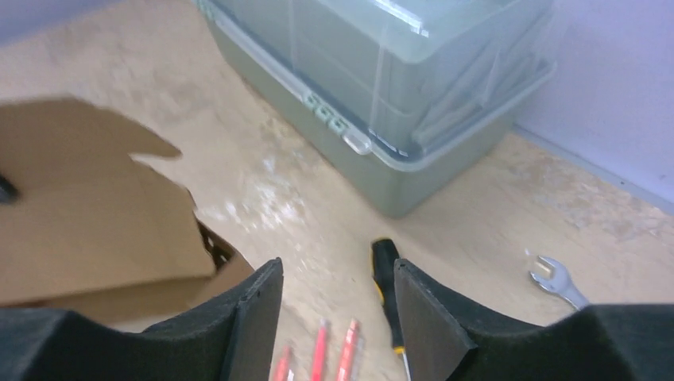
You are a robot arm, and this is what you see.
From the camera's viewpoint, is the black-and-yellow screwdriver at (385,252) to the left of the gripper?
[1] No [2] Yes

[1]

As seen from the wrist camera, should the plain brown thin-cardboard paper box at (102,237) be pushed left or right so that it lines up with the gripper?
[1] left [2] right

[2]

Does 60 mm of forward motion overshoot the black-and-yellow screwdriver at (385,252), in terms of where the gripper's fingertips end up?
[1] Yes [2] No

[2]

